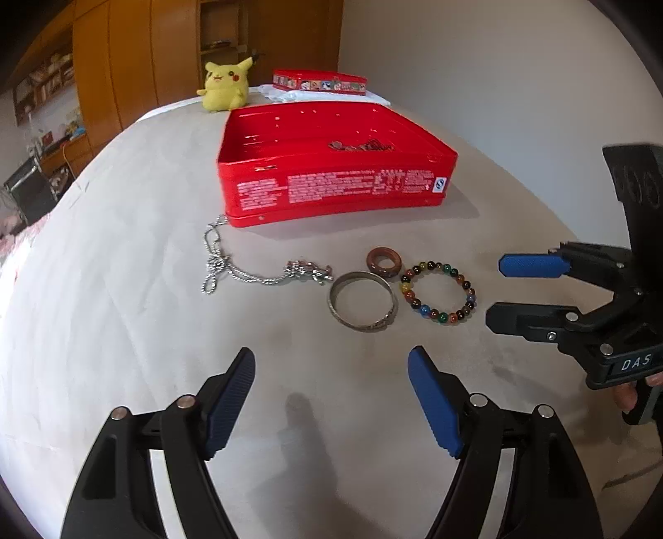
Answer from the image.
Query: What's the depth of pixel (268, 415) in this frame? In millimeters, please.
Result: 127 mm.
Query: What's the depth of the pendant seen at (216, 264) in this frame? In millimeters, please.
Result: 192 mm.
Query: What's the depth of pixel (298, 481) in this frame? In millimeters, please.
Result: 104 mm.
Query: What's the depth of pixel (390, 163) in this frame? In millimeters, please.
Result: 214 mm.
